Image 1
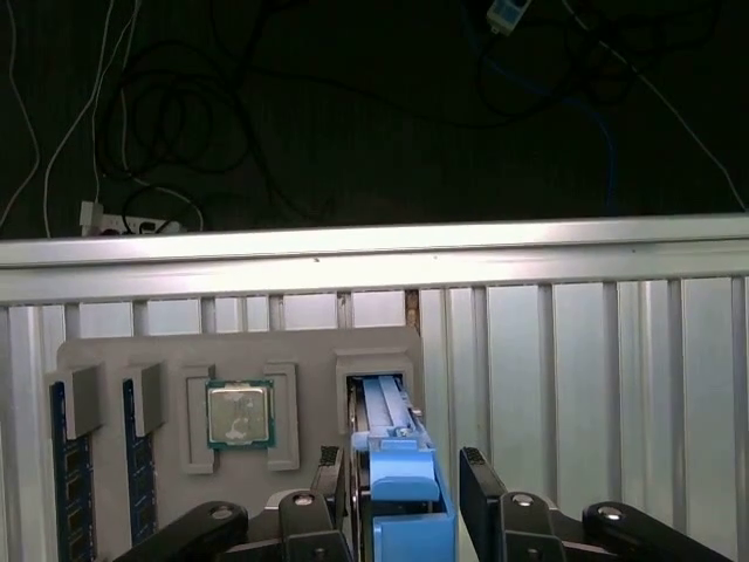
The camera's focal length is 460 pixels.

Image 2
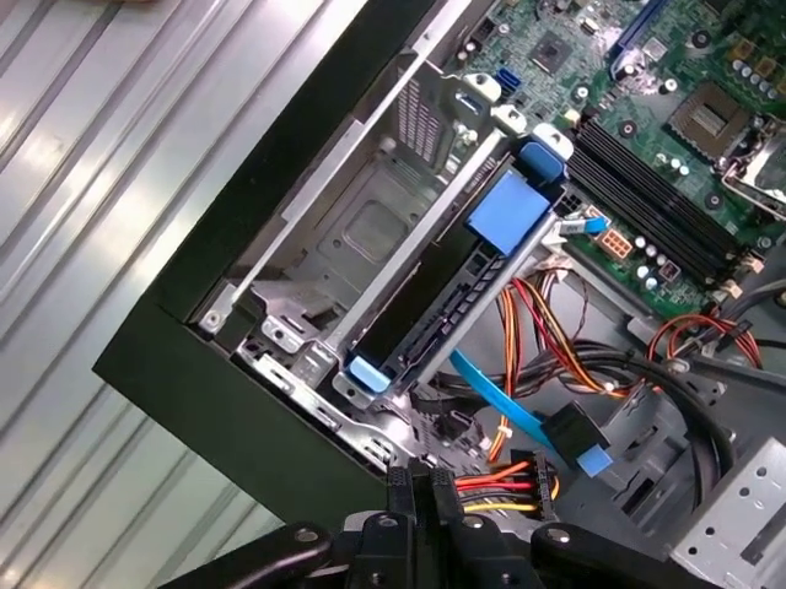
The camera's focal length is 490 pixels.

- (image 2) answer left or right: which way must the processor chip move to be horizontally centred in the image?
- Left
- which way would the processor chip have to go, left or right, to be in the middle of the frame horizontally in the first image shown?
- Right
